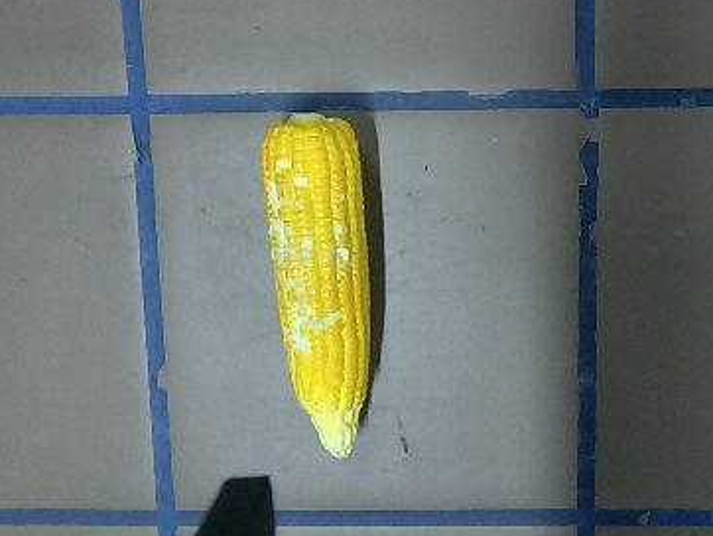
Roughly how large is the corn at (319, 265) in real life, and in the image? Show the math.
Real size ≈ 18.2 cm
Edge pixels: (307, 116), (335, 455)
Apparent size = sqrt((335 - 307)^2 + (455 - 116)^2) = 340 px
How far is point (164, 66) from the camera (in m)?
0.481
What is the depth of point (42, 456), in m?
0.518
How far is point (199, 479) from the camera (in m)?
0.519
